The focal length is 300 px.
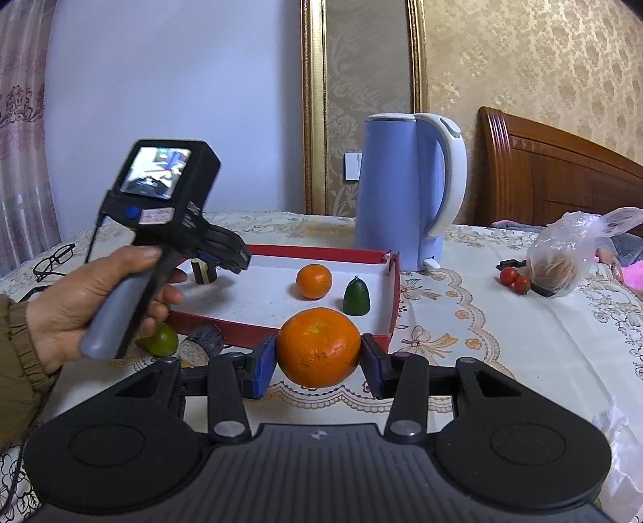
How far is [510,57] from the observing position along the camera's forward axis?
0.791m

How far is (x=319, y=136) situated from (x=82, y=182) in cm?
106.5

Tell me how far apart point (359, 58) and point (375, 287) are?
2.689 ft

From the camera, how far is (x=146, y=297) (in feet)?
0.654

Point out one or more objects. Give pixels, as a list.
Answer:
- clear plastic bag (562, 257)

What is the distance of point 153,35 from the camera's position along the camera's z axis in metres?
0.781

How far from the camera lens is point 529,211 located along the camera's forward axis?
0.910 meters

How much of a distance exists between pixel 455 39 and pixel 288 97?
0.676 meters

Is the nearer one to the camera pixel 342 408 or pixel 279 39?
pixel 342 408

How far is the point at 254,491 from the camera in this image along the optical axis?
1.55 inches

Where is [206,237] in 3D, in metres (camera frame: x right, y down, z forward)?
(-0.093, -0.026, 0.239)

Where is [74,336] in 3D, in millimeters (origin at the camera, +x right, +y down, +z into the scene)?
(-175, 48, 159)

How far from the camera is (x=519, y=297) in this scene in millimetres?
356

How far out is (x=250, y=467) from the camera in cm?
4.5

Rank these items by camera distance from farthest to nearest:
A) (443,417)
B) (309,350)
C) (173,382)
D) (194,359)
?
1. (194,359)
2. (443,417)
3. (309,350)
4. (173,382)

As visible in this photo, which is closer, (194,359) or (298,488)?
(298,488)

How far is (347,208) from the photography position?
994 millimetres

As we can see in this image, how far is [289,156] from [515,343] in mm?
936
